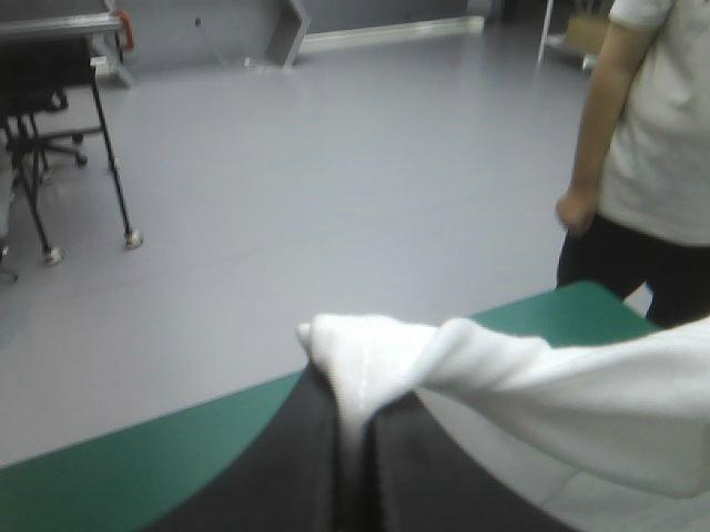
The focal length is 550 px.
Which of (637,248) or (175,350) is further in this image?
(175,350)

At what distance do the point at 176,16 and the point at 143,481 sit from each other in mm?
4127

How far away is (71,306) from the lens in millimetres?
2155

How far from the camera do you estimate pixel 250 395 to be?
2.746 ft

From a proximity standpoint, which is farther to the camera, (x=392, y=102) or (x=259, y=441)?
(x=392, y=102)

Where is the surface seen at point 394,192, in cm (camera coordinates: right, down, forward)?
(22.8, -24.2, 284.5)

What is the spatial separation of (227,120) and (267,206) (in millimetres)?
1256

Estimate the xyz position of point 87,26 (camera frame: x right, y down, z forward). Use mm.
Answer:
(-978, -792, 2060)

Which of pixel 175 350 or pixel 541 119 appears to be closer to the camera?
pixel 175 350

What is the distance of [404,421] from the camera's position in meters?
0.084

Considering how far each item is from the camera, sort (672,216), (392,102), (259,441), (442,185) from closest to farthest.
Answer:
(259,441) < (672,216) < (442,185) < (392,102)

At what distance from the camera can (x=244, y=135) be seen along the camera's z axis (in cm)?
354.1

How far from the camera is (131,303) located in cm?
216.5

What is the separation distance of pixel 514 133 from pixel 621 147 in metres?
2.540

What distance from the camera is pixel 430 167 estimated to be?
307.2cm

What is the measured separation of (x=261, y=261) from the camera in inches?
93.75

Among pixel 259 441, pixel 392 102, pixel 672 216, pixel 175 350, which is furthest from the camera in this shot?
pixel 392 102

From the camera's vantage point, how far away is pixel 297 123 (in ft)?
12.079

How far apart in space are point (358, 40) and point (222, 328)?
3.404m

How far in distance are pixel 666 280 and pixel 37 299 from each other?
7.133 feet

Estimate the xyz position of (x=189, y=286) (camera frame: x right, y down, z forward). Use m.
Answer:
(-0.659, 0.196, 2.245)

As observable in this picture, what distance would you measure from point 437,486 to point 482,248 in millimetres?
2389

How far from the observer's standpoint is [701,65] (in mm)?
820
